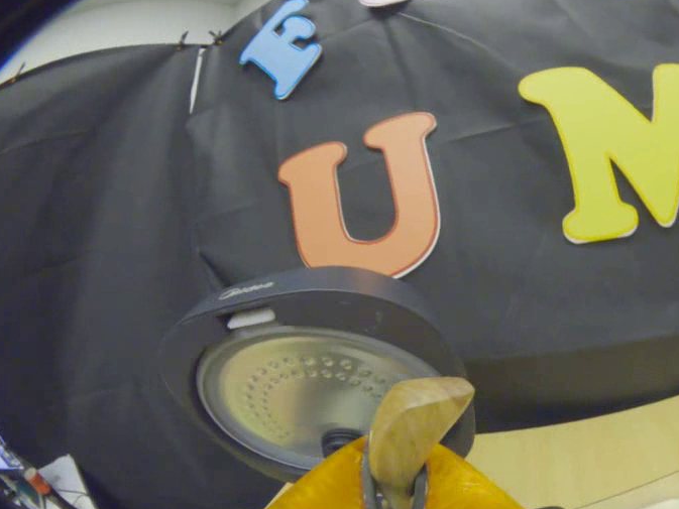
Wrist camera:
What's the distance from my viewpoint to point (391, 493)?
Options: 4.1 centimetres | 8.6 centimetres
8.6 centimetres
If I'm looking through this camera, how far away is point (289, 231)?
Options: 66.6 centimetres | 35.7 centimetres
66.6 centimetres
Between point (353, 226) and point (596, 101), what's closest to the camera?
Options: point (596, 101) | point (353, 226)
point (596, 101)
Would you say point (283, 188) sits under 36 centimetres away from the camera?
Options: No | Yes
No
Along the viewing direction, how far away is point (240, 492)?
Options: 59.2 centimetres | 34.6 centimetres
59.2 centimetres
